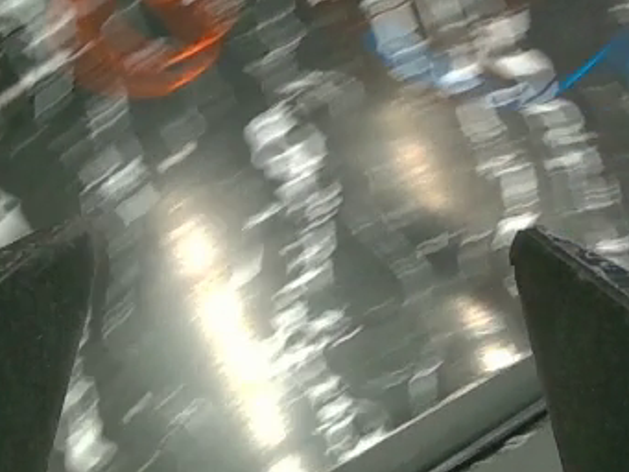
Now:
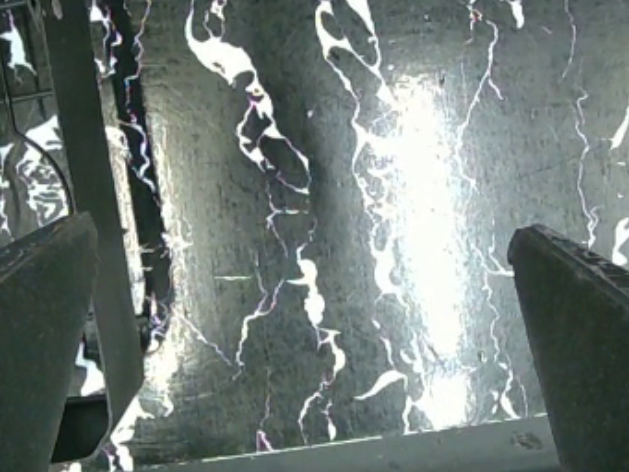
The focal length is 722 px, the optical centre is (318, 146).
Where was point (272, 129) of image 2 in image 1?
out of view
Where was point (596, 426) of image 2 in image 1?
on the gripper
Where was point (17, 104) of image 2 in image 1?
out of view
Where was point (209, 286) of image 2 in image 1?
out of view
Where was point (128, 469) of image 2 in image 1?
out of view
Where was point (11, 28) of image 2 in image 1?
out of view
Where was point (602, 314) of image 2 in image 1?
on the gripper
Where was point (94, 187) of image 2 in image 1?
out of view
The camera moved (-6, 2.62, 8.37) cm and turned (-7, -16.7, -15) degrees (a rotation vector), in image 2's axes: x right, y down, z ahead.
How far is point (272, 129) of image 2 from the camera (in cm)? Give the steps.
Same point in image 1: out of view, so can't triangulate
Depth by eye ≈ 30.8 cm
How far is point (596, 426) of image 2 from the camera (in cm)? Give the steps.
Same point in image 1: it moves with the camera, so can't triangulate
Depth by eye ≈ 10.7 cm
